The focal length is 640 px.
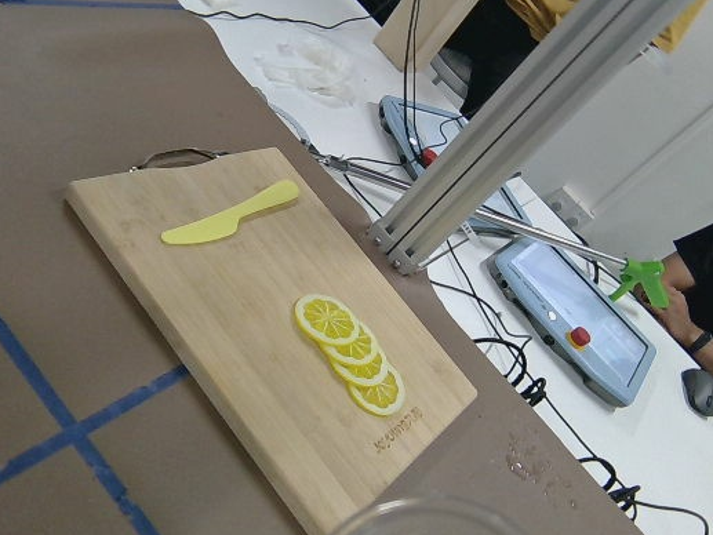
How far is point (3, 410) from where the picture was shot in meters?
0.380

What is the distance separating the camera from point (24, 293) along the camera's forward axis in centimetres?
43.3

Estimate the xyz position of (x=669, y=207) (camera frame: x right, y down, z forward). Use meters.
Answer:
(1.131, -0.217, 2.289)

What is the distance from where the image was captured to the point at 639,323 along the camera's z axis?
1.180 metres

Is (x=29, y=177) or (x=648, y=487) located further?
(x=648, y=487)

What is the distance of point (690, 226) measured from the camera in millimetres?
2269

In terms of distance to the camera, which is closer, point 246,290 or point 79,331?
point 79,331

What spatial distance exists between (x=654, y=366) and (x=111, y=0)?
1013 millimetres

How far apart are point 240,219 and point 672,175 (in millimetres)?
2100

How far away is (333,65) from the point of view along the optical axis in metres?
1.060

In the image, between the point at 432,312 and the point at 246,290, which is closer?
the point at 246,290

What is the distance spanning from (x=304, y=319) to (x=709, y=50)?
2.106 m

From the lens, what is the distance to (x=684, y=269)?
1.499 m

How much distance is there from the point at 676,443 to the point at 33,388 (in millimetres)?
949

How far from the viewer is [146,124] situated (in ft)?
1.998

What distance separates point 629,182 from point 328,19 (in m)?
1.524

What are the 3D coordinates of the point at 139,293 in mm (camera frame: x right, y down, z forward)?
(-161, 19, 475)

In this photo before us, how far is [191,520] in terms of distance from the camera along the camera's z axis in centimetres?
40.1

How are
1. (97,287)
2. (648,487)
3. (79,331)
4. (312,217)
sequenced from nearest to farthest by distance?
(79,331), (97,287), (312,217), (648,487)

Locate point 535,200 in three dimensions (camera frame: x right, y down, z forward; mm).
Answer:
(363, -136, 1288)

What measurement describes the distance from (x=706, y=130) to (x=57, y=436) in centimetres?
230.9

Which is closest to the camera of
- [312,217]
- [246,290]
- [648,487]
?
[246,290]

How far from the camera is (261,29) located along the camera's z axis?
1.078 meters
